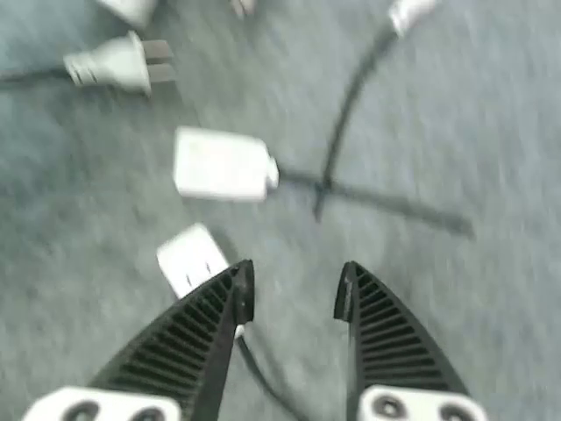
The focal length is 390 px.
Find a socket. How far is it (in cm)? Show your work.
Position in the image: (194, 259)
Opposite edges: (164, 275), (216, 243)
Size in pixels = √((216 - 164)² + (275 - 243)²) = 61 px
Physical size ≈ 3.1 cm
Depth = focal length × physical size / size in pixels = 390 × 3.1 / 61 = 19.8 cm
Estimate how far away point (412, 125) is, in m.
0.26
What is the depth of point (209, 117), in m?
0.23
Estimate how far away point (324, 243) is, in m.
0.25
